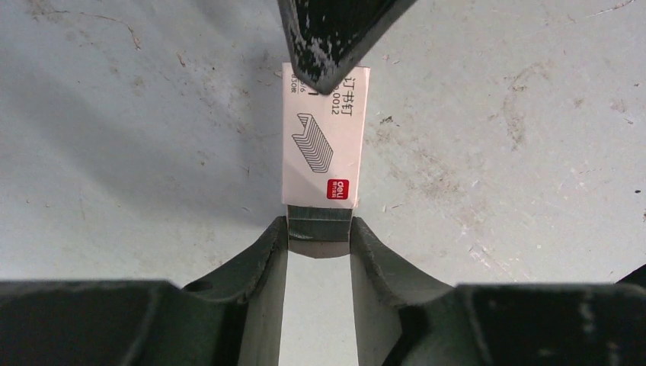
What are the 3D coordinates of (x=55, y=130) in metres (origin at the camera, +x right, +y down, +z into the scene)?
(-0.114, -0.022, 0.137)

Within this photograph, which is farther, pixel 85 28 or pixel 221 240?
pixel 221 240

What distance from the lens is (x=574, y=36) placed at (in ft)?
0.411

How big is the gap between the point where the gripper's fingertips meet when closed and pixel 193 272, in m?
0.069

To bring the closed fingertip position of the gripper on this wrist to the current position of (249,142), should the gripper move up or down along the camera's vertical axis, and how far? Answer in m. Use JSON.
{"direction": "up", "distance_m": 0.035}

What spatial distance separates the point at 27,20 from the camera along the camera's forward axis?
122mm

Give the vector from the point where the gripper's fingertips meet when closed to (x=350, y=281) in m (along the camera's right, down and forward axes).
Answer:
(0.015, 0.031, 0.014)

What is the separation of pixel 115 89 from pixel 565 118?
186 millimetres

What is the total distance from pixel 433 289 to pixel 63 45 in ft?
0.512

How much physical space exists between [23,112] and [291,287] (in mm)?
138

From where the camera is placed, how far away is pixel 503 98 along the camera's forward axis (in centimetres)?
13.3

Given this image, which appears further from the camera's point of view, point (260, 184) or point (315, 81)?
point (260, 184)

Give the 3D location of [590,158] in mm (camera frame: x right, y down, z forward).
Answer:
(117, -11, 142)

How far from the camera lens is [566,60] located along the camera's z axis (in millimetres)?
128

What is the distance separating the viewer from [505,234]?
0.510ft

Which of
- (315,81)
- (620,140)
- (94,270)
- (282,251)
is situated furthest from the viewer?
(94,270)

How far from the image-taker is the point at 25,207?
0.487 ft

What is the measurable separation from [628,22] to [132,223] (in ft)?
0.728

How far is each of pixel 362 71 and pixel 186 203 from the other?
9.7 cm

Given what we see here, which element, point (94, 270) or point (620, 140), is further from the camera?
point (94, 270)

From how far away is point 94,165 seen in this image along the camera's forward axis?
0.465 ft

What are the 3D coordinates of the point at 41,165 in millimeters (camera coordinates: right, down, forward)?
(-124, -8, 142)

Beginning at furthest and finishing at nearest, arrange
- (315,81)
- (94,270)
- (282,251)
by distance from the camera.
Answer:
(94,270) → (282,251) → (315,81)

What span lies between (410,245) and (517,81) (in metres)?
0.084

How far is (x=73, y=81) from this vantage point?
0.130 m

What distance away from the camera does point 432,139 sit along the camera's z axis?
139 millimetres

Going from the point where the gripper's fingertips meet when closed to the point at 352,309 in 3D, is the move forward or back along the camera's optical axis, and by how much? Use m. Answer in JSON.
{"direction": "forward", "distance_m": 0.020}
